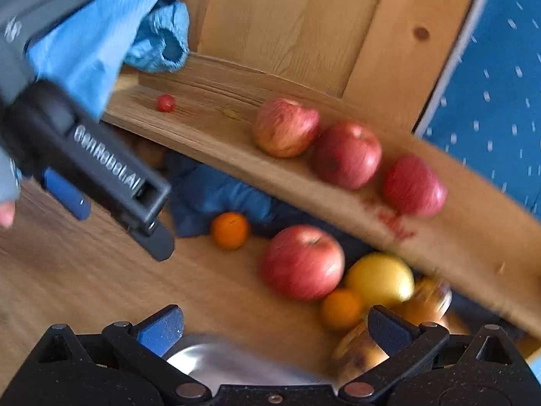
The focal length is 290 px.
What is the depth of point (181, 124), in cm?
29.0
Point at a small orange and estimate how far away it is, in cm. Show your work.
Location: (231, 230)
Edge pixels: (212, 240), (248, 222)
Size in pixels = √((248 - 212)² + (240 - 222)²) = 40 px
Actual size ≈ 3.7 cm
Depth = focal length · actual size / size in pixels = 290 · 3.7 / 40 = 26.8 cm
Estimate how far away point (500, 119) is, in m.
0.23
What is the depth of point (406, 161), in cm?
25.4
